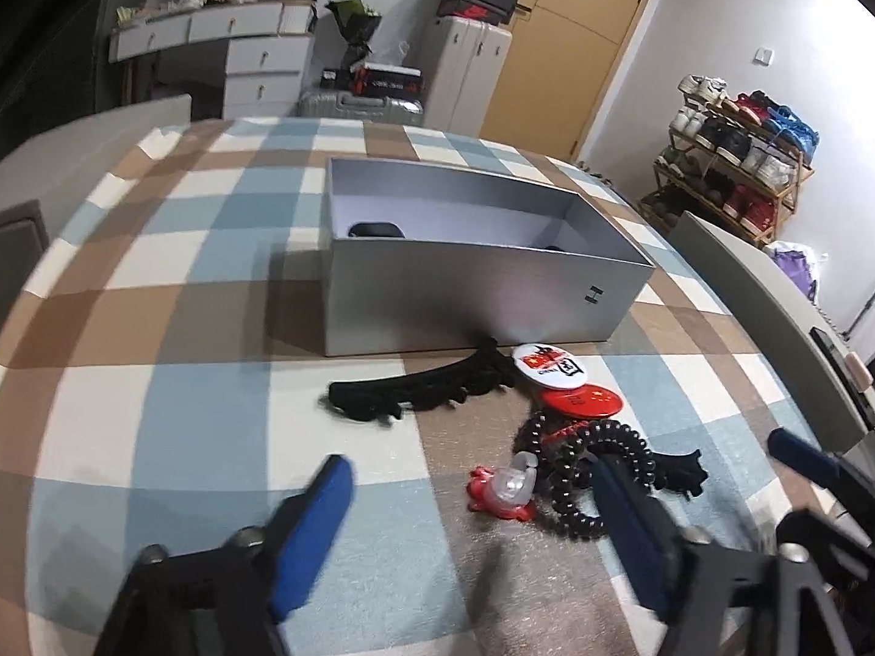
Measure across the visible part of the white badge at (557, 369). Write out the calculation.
Physical size: about 4.2 cm
Opposite edges: (512, 355), (587, 378)
Size in pixels = sqrt((587 - 512)^2 + (378 - 355)^2) = 78 px
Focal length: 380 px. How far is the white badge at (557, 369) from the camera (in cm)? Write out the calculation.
Depth = focal length * physical size / size in pixels = 380 * 4.2 / 78 = 20.5 cm
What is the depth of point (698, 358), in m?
0.276
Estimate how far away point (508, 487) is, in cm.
13.8
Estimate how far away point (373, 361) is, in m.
0.176
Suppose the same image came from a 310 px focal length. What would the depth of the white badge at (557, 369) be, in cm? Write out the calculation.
Depth = focal length * physical size / size in pixels = 310 * 4.2 / 78 = 16.7 cm
